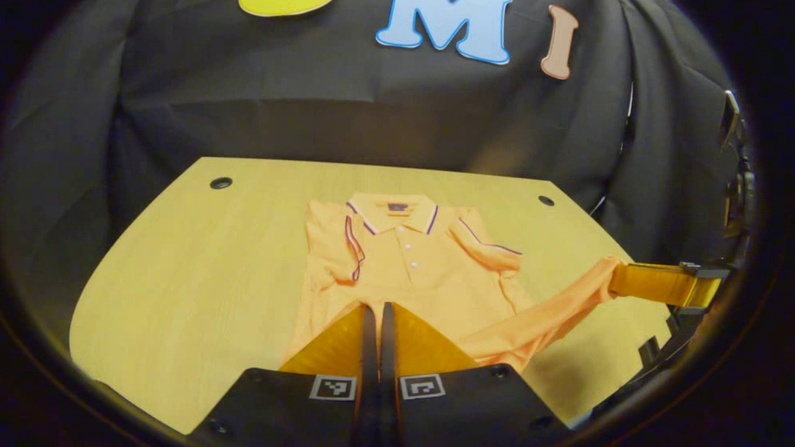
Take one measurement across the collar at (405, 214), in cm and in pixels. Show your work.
Physical size: about 16.2 cm
Edges: (355, 213), (435, 215)
Apparent size = sqrt((435 - 355)^2 + (215 - 213)^2) = 80 px
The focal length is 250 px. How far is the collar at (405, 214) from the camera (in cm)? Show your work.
Depth = focal length * physical size / apparent size = 250 * 16.2 / 80 = 50.6 cm
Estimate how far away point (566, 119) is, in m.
0.65
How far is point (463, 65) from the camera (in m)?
0.57
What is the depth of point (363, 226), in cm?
46.0
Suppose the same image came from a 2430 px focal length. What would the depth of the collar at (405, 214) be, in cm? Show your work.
Depth = focal length * physical size / apparent size = 2430 * 16.2 / 80 = 492.1 cm
